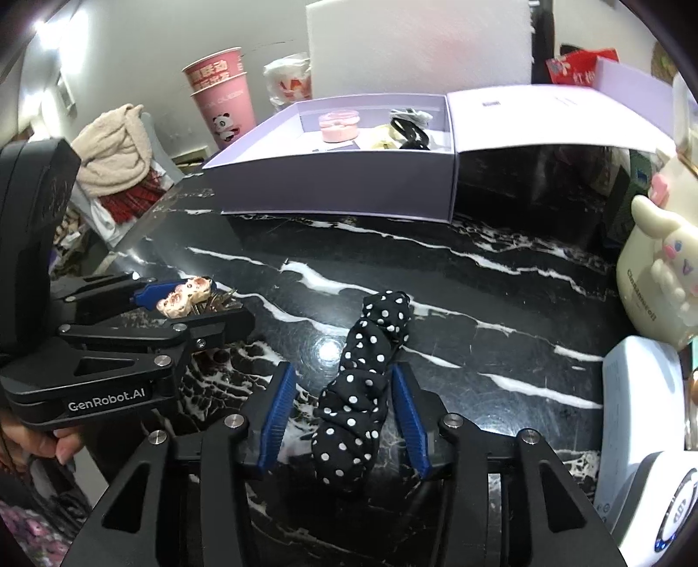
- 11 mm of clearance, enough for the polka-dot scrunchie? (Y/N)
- N
